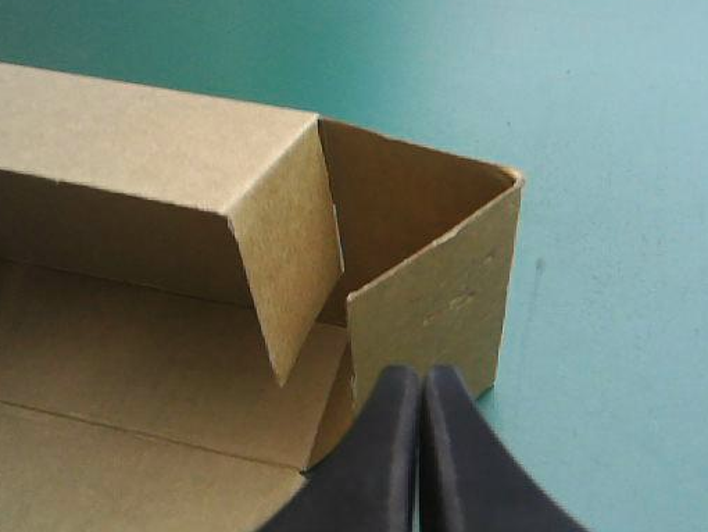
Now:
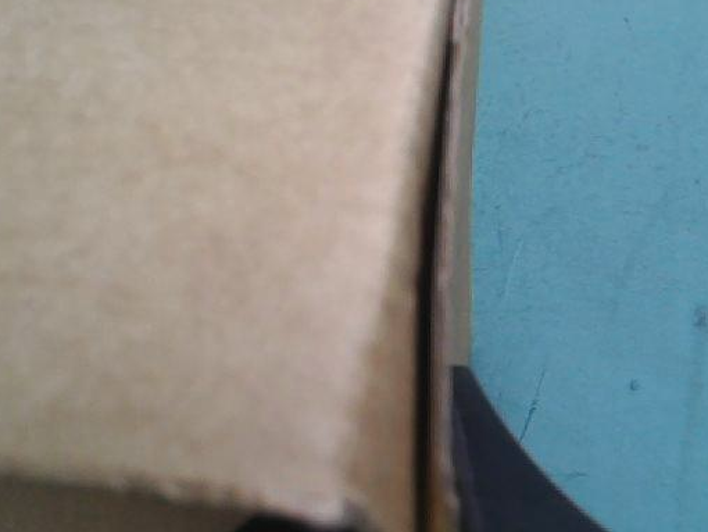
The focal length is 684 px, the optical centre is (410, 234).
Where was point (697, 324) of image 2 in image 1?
[537, 267]
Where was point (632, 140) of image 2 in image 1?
hidden
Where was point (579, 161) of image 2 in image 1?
hidden
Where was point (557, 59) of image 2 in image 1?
[471, 141]
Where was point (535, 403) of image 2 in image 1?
hidden
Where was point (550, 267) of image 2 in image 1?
hidden
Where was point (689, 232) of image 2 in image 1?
[536, 225]
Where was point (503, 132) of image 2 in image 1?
hidden
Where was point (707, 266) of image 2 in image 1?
[544, 241]
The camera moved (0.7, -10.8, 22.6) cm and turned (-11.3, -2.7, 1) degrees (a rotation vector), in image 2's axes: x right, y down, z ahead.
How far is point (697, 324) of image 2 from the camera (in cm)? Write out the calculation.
In image 1: (537, 267)
Lens distortion: small
With the camera's turn undone = (537, 267) rotated by (11.3, 2.7, -1) degrees = (572, 128)
Parallax in y = 128 - 324 = -196 px
Pixels from centre = 128 - 234 = -106 px
Depth = (focal length * move down - pixels from centre * move ahead) / parallax = (684 * (-10.8) - (-106) * 22.6) / (-196) = (-7387.2 - (-2395.6)) / (-196) = -4991.6 / (-196) = 25.5 cm
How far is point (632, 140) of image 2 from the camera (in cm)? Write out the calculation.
In image 1: hidden, so can't triangulate
Depth ~ 29.5 cm
